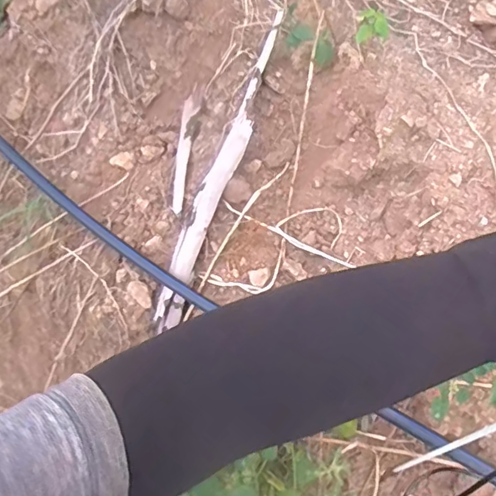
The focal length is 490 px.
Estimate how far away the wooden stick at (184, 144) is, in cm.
105.0
